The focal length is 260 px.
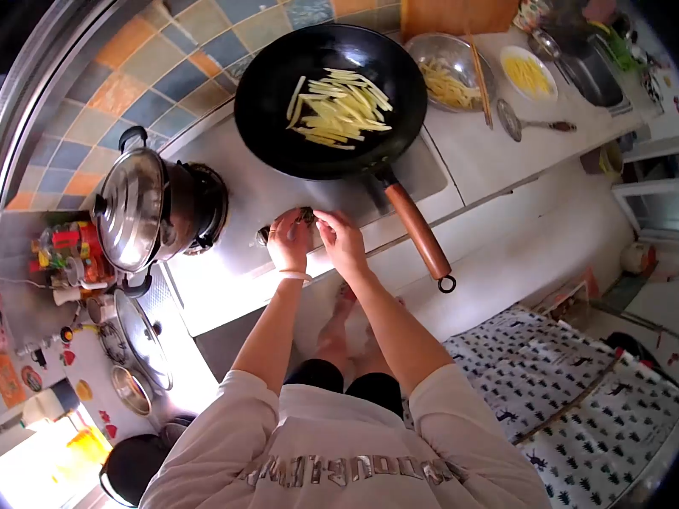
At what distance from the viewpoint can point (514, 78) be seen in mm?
446

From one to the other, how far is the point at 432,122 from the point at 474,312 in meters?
1.117

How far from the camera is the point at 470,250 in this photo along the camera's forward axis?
118.6 centimetres

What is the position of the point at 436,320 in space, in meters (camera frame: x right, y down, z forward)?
(0.527, 0.350, 1.311)

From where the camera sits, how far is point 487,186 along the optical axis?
50.9 cm

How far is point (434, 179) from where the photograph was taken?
52.7 cm

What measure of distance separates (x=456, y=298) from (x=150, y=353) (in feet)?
4.468

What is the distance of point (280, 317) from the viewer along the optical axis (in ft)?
1.338

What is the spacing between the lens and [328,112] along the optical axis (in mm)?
450

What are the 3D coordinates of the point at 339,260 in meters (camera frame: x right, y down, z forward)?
(0.001, 0.011, 0.445)

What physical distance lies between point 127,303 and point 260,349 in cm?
56.0

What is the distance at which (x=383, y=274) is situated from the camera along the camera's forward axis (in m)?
1.143

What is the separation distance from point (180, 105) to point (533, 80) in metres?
0.902

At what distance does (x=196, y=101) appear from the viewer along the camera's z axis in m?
0.482

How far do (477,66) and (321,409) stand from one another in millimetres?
788

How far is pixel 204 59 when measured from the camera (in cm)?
35.6

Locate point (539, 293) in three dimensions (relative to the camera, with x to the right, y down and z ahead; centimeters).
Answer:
(122.5, 22.8, 123.4)
